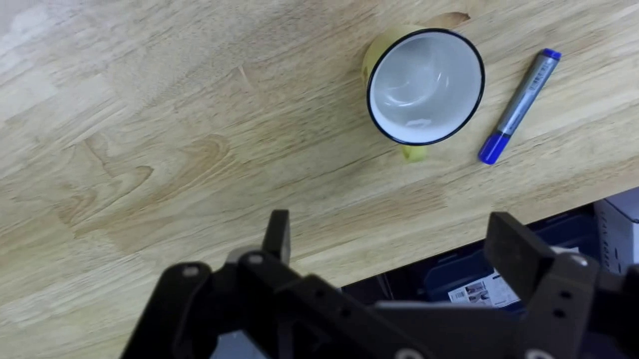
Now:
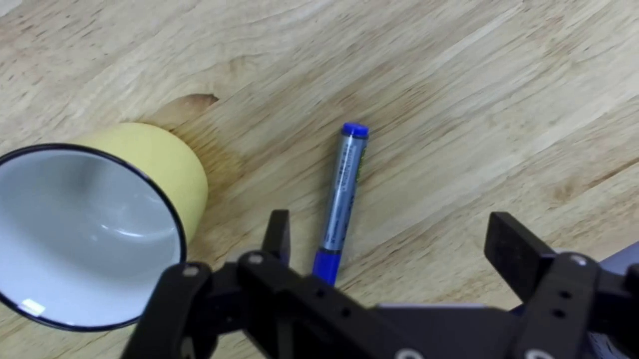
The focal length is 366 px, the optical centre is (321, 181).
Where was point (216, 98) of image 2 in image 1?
[469, 17]
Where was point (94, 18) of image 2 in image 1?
out of view
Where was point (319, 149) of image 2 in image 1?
[518, 64]
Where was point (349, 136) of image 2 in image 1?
[550, 57]
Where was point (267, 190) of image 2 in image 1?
hidden
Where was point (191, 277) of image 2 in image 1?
on the gripper
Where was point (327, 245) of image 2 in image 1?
[505, 130]
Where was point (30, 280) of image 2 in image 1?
[376, 110]
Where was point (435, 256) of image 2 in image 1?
[561, 153]
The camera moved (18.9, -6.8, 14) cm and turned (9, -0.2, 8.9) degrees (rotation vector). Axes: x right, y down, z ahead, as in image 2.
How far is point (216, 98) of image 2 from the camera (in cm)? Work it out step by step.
Match in image 1: (469, 17)
Lens distortion: small
Without the rotation = (469, 17) rotated by (-9, 0.2, -8.9) degrees = (440, 62)
Disparity in x = 440 - 216 = 224 px
Pixels from centre = 440 - 321 = 119 px
Depth = (focal length × move right - pixels from centre × move ahead) / disparity = (366 × 18.9 - 119 × 14) / 224 = (6917.4 - 1666) / 224 = 5251.4 / 224 = 23.4 cm
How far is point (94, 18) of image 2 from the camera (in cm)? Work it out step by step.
Match in image 1: out of view, so can't triangulate
Depth ≈ 21.4 cm
